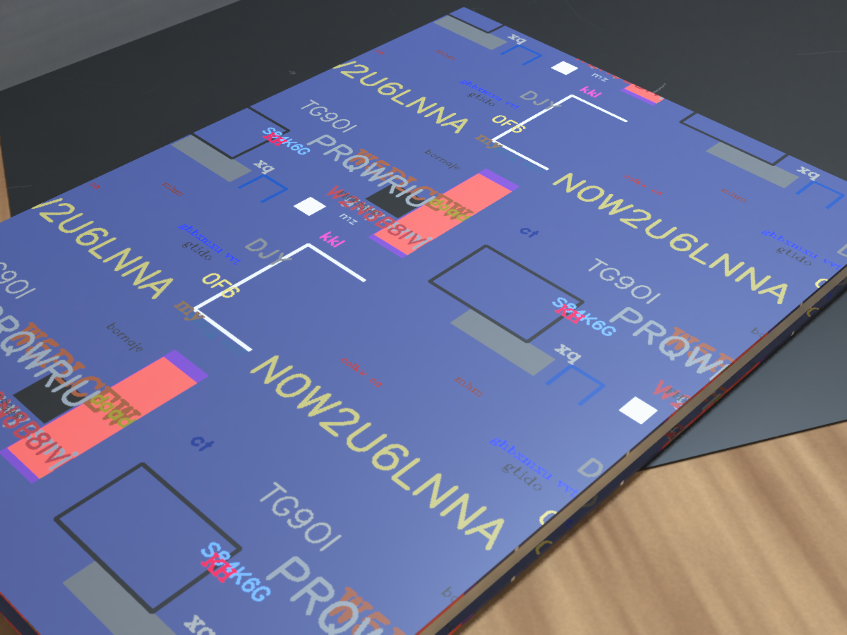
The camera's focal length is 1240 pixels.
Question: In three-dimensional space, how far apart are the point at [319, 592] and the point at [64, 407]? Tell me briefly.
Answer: Around 6.4 centimetres, point to point.

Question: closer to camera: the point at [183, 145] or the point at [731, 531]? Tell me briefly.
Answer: The nearer one is the point at [731, 531].

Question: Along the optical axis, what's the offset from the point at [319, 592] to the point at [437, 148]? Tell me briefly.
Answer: The point at [437, 148] is farther by 10.0 centimetres.

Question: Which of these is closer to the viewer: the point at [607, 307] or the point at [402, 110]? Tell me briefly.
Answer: Looks like the point at [607, 307].

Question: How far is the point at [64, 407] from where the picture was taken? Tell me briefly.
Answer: It's about 22.8 centimetres away.

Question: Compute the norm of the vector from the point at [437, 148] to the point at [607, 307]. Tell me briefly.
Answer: It comes to 6.8 centimetres.

